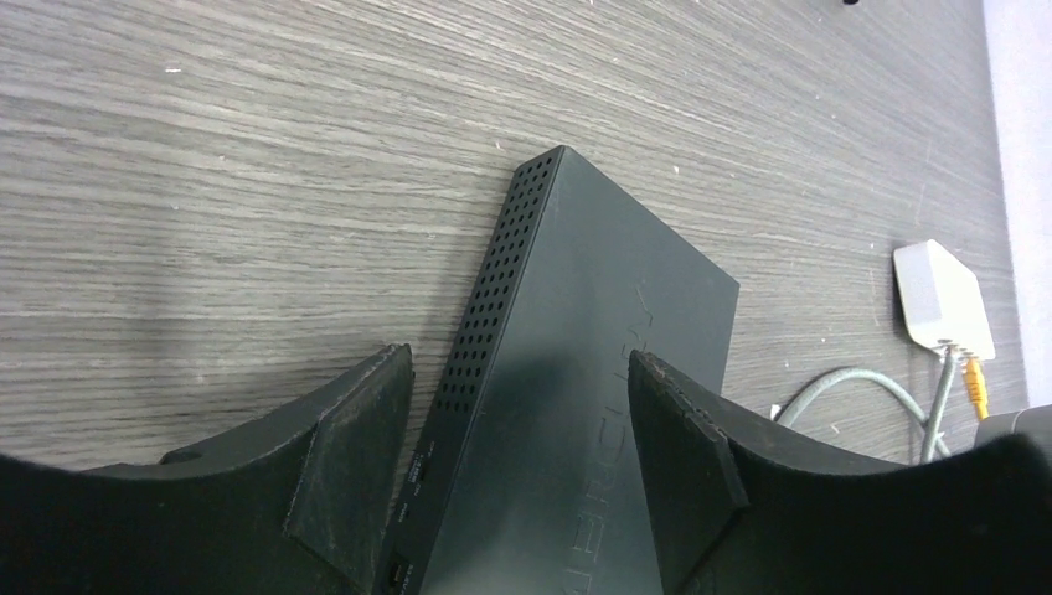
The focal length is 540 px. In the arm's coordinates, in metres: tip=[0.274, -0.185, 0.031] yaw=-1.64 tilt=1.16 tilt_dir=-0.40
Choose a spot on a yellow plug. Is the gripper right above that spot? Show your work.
Yellow plug: pixel (973, 374)
Spot straight below the gripper: (516, 365)
Offset right in the image ≈ 0.437 m
Offset up in the image ≈ 0.008 m
Image right, in the arm's axes = (cos(yaw), sin(yaw)) = (cos(-1.64), sin(-1.64)) = (-0.069, -0.998)
Image up, in the arm's axes = (-sin(yaw), cos(yaw)) = (0.998, -0.069)
Move = offset right × image right + offset up × image up = 0.437 × (-0.069, -0.998) + 0.008 × (0.998, -0.069) = (-0.022, -0.437) m
Target = tip + move = (0.274, -0.185) + (-0.022, -0.437) = (0.252, -0.622) m
Length of the move = √((-0.022)² + (-0.437)²) = 0.438 m
Lined up (within 0.02 m)? 0.438 ≥ 0.02, so no
